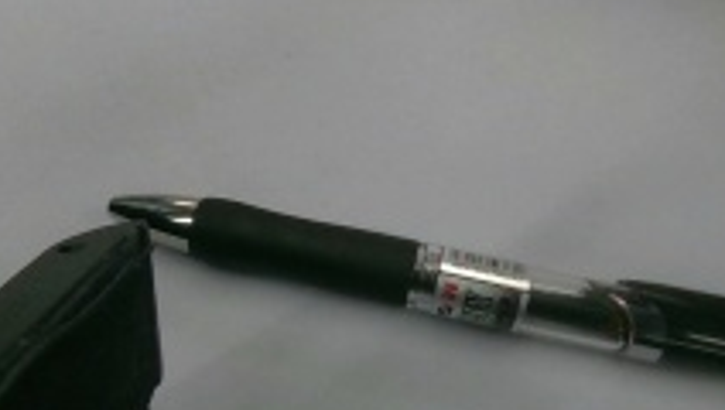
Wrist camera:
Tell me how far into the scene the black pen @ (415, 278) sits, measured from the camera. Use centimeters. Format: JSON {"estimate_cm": 12.5}
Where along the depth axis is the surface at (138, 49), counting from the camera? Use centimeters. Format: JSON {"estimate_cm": 15.4}
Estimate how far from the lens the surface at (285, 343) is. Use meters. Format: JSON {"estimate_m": 0.126}
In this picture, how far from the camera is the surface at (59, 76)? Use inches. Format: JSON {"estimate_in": 5.9}
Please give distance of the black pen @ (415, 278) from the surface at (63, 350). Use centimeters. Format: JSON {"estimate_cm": 6.5}
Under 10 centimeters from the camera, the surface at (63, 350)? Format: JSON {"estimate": true}
